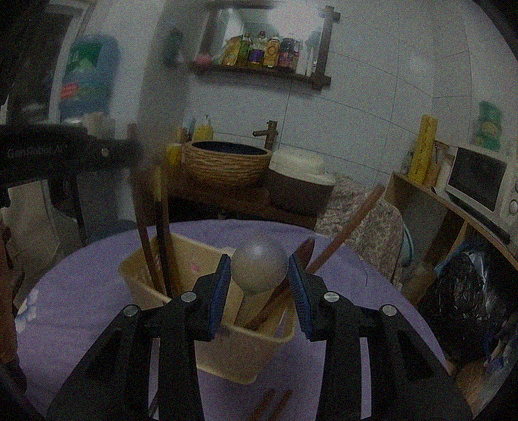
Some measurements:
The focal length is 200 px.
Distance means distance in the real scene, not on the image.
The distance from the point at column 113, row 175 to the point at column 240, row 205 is 690 mm.
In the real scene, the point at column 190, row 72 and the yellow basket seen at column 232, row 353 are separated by 1282 mm, point to point.
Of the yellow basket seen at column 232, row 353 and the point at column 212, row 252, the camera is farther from the point at column 212, row 252.
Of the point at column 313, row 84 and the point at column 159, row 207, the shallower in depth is the point at column 159, row 207.
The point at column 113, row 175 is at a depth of 787 mm.
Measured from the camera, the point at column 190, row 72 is 928 mm away.
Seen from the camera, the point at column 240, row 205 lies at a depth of 681 mm.
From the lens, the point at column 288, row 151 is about 666 mm away.
